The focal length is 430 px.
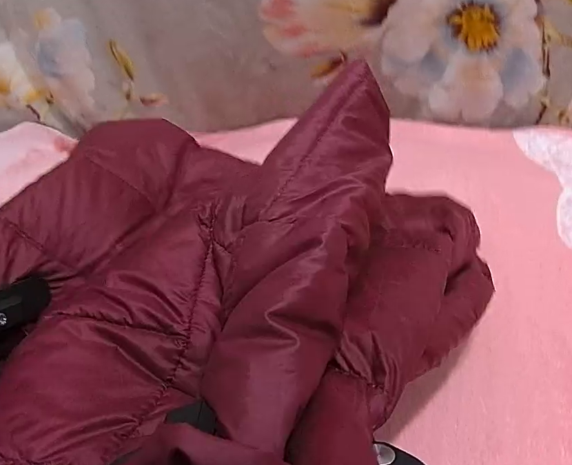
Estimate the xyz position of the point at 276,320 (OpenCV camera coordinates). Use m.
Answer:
(-0.002, 0.022, 0.103)

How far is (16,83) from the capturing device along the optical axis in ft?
1.914

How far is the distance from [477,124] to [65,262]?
525 mm

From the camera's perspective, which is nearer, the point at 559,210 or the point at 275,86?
the point at 559,210

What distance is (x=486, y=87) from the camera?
19.17 inches

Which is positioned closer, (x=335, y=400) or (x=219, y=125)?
(x=335, y=400)

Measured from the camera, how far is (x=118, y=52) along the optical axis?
21.08 inches

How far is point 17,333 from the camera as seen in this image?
0.440 feet

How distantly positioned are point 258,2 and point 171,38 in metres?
0.128

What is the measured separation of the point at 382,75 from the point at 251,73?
0.549ft

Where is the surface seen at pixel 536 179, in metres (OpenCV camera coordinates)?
(0.262, -0.060, 0.392)

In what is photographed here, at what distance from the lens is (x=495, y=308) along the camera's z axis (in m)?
0.241

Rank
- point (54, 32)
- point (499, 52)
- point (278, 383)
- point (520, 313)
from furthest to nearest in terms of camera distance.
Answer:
point (54, 32) → point (499, 52) → point (520, 313) → point (278, 383)

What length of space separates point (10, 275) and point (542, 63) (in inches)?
22.90

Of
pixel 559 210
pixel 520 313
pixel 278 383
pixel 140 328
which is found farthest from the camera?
pixel 559 210

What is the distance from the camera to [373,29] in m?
0.465

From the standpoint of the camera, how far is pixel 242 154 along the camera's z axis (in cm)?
49.8

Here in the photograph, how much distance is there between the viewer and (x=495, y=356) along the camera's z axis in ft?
0.675

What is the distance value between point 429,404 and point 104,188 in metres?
0.192

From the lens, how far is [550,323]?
0.220 meters

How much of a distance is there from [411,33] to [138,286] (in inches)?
18.39

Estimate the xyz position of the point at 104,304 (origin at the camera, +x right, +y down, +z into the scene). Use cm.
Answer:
(-5.6, 2.1, 12.2)

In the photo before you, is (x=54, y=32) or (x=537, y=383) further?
(x=54, y=32)
